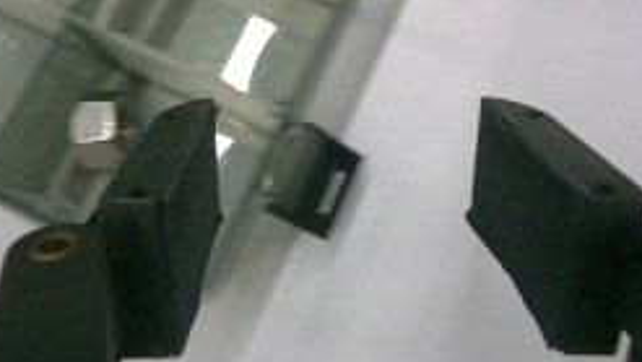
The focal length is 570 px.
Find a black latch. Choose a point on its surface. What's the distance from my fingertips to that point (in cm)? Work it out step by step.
Where the fingertips would meet: pixel (352, 139), depth ≈ 11.4 cm
Black latch: pixel (313, 191), depth ≈ 15.5 cm
Forward = object depth − fingertip depth = 15.5 − 11.4 = 4.1 cm
Right of the fingertips ≈ -0.7 cm
Down from the fingertips ≈ 1.7 cm
Straight-line distance = √(forward² + right² + down²) = √(4.1² + (-0.7)² + 1.7²) = 4.5 cm
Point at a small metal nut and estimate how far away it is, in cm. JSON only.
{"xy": [92, 118], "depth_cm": 16.1}
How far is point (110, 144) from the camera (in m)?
0.163
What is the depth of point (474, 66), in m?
0.183
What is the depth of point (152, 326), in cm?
7.2
